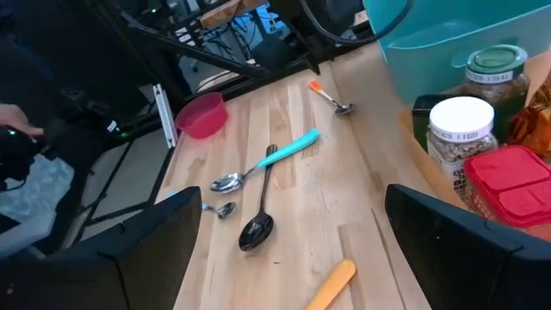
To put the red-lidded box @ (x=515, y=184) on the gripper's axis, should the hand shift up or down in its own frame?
down
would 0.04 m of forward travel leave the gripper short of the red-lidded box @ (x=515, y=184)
yes
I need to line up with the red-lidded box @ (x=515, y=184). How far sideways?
right 0.163 m
